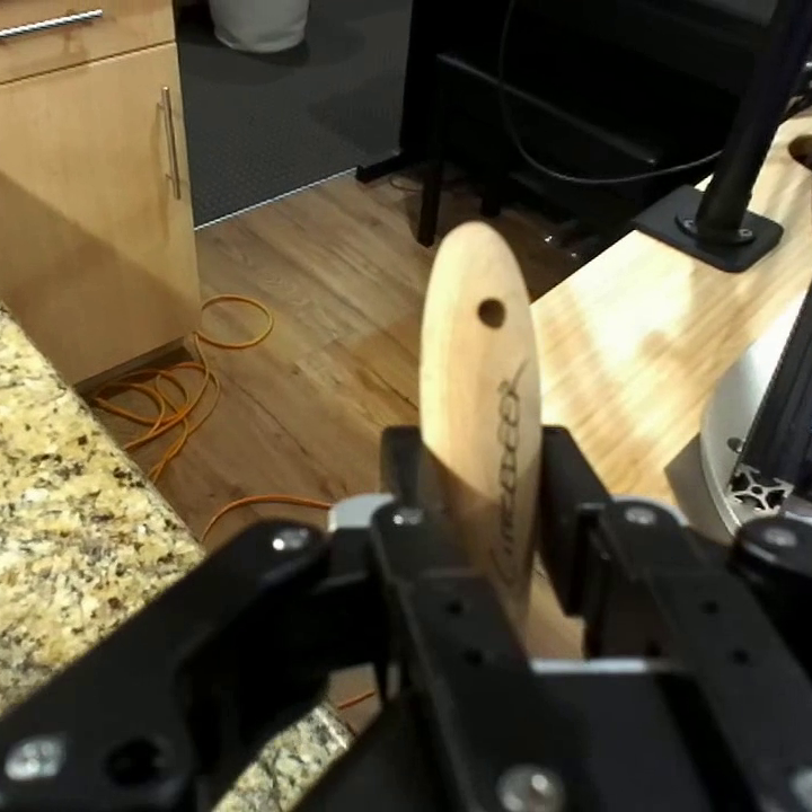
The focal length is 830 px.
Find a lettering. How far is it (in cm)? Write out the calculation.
Location: (513, 435)
Opposite edges: (504, 583), (511, 378)
Apparent size = sqrt((511 - 504)**2 + (583 - 378)**2) = 205 px
Real size ~ 3.8 cm
Distance from the camera = focal length * real size / apparent size = 830 * 3.8 / 205 = 15.4 cm
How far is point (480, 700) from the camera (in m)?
0.08
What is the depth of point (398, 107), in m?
2.63
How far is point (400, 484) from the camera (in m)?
0.15
